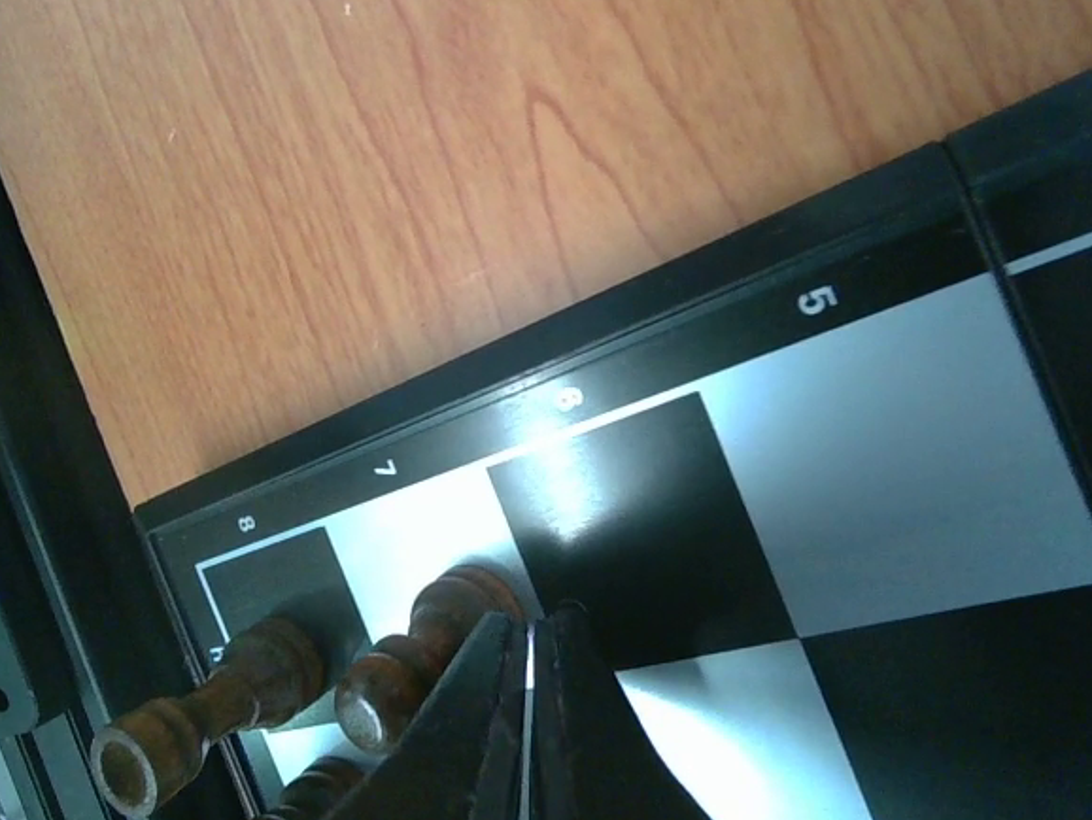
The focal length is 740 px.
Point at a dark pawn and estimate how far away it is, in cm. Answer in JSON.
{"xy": [386, 684], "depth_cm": 9.3}
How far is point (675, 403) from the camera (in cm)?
8.9
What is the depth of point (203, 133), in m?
0.135
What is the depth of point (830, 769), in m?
0.088
